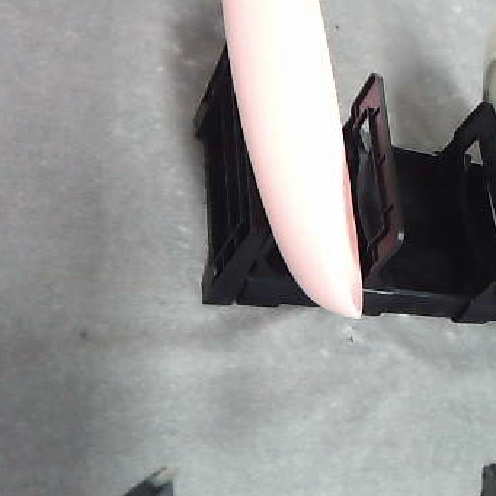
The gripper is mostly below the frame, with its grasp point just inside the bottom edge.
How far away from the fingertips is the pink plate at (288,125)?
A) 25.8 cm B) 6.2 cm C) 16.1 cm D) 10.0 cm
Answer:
C
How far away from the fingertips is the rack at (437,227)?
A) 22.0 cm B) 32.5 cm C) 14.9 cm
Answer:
B
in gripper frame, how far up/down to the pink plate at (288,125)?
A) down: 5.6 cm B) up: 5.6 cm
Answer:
B
